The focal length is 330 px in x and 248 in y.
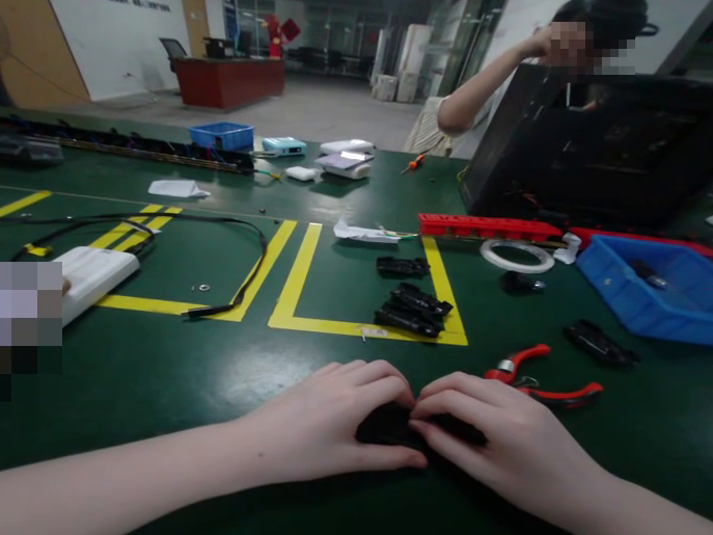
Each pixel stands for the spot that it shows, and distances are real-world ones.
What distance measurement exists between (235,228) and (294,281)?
0.552 ft

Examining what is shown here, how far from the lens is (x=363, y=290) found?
0.388 m

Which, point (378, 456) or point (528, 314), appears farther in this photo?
point (528, 314)

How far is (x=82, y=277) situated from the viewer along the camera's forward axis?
316 mm

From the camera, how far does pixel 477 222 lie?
0.504m

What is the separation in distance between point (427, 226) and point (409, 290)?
0.173 metres

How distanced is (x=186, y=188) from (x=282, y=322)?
0.419 metres

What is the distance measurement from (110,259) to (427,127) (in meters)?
1.354

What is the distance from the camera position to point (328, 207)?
611 mm

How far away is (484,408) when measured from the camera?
0.200 metres

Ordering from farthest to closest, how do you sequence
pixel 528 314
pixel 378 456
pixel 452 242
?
pixel 452 242
pixel 528 314
pixel 378 456

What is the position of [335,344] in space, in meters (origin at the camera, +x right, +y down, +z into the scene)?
(-0.021, 0.099, 0.311)

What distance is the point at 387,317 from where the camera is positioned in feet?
1.127

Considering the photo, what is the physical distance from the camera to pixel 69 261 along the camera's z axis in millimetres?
332

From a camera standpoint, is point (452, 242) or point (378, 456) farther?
point (452, 242)

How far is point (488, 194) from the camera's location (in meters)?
0.626

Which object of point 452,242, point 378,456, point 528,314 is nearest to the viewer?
point 378,456

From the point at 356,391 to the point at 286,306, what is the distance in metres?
0.167

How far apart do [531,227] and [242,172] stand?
57.0 centimetres

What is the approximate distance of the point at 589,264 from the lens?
1.584 feet

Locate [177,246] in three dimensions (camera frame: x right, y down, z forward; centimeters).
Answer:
(-23.4, -3.5, 42.7)

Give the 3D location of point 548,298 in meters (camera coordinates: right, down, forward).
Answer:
(0.238, 0.054, 0.425)
